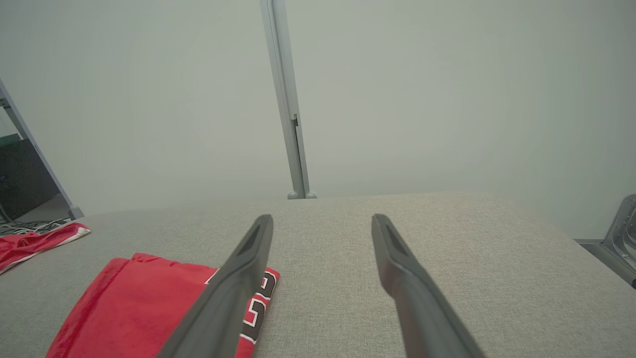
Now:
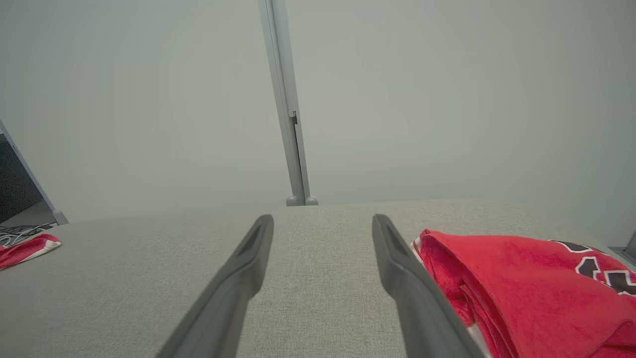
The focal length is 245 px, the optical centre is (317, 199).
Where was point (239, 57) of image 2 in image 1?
[244, 64]
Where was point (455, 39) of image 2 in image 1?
[441, 48]
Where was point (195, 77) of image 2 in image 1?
[204, 82]
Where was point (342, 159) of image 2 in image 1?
[338, 157]
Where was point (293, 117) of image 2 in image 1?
[294, 120]
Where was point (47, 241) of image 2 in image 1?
[79, 228]
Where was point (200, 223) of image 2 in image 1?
[213, 212]
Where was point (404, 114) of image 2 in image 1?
[395, 115]
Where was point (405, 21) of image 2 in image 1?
[394, 32]
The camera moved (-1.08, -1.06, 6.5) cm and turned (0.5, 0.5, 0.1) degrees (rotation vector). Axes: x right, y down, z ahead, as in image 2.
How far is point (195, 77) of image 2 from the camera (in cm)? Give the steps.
Match in image 1: (204, 82)
Lens distortion: small
Without the rotation = (204, 82) rotated by (-0.5, -0.5, -0.1) degrees = (202, 84)
Disparity in x = 202 − 195 = 7 px, too small to triangulate
Estimated depth ≈ 66.3 cm
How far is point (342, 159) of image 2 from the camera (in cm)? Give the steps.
Match in image 1: (338, 157)
Lens distortion: small
Without the rotation = (338, 157) rotated by (-0.5, -0.5, -0.1) degrees = (336, 159)
Disparity in x = 336 − 342 = -6 px, too small to triangulate
Estimated depth ≈ 71.8 cm
